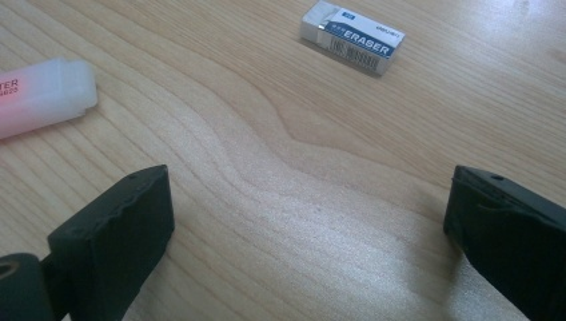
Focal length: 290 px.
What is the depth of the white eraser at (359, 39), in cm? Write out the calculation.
True span ≈ 4.4 cm
Edges: (304, 15), (394, 55)
Span in pixels = sqrt((394 - 304)^2 + (55 - 15)^2) = 98 px
Depth = focal length * true span / span in pixels = 290 * 4.4 / 98 = 13.0 cm
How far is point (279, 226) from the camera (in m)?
0.097
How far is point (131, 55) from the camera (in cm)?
13.3
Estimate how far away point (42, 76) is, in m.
0.108
